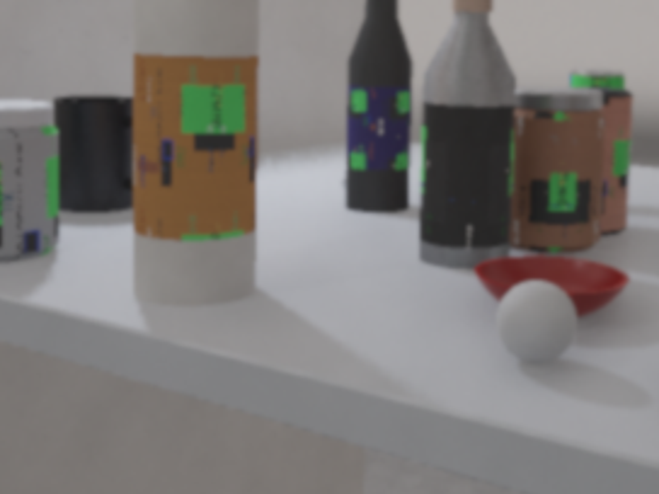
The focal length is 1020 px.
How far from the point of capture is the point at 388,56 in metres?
0.906

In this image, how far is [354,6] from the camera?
1.451m

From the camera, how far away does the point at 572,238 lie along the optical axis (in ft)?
2.534

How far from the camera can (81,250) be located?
0.779m

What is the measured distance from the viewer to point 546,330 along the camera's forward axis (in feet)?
1.669

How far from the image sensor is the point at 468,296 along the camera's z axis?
25.85 inches

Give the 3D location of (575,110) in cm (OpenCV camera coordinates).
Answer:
(18.6, -10.3, 75.4)

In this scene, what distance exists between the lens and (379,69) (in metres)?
0.906

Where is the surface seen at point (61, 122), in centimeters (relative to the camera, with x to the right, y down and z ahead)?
(-23.0, -11.0, 91.3)

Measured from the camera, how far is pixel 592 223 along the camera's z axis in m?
0.780

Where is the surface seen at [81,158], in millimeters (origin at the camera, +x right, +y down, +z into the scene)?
(-213, -78, 912)

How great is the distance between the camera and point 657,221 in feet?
2.983
